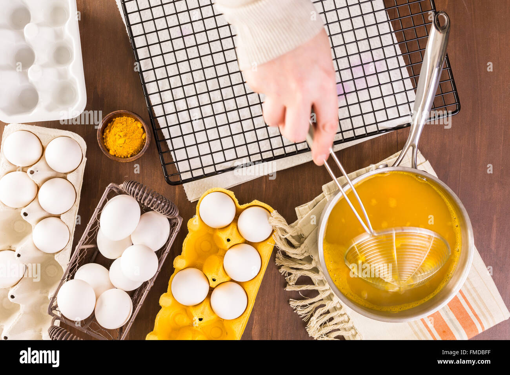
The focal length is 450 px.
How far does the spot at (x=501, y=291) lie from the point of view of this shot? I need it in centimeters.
Roughly 59.8 cm.
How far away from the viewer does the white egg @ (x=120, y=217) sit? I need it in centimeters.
Roughly 50.1 cm.
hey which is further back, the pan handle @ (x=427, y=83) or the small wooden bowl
The small wooden bowl.
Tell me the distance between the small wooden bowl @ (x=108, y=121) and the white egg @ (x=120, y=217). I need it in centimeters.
Roughly 14.1 cm.
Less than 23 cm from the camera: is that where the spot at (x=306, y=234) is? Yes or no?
No.
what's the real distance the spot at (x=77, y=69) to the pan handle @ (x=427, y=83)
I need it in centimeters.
Roughly 40.2 cm.
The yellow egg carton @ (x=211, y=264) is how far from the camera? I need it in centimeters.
Roughly 56.3 cm.
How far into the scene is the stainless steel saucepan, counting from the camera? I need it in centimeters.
Roughly 50.6 cm.
